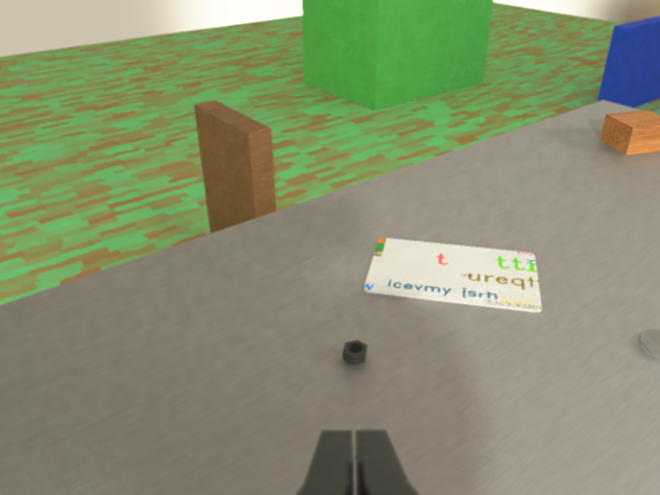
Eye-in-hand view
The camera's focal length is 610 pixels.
- the card at pixel (x=454, y=274) range from camera: 0.31 m
- the block at pixel (x=637, y=132) range from camera: 0.44 m
- the spot at pixel (x=226, y=317) range from camera: 0.28 m
